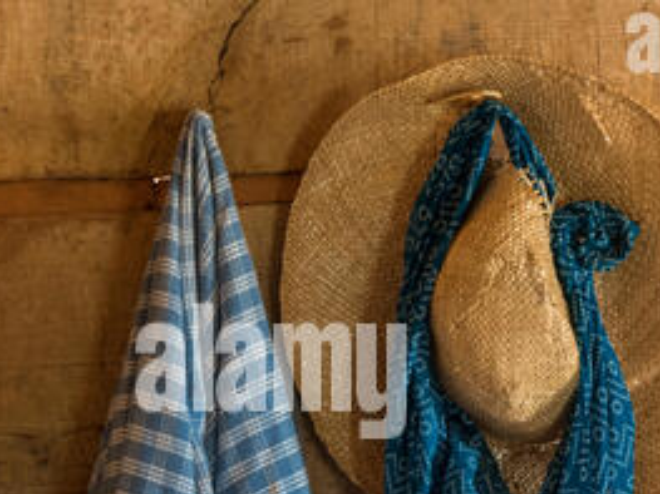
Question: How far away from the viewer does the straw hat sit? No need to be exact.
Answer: 1.11 meters

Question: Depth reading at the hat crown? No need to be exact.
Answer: 1.11 meters

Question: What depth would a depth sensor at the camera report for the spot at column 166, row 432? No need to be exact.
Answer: 1.14 meters

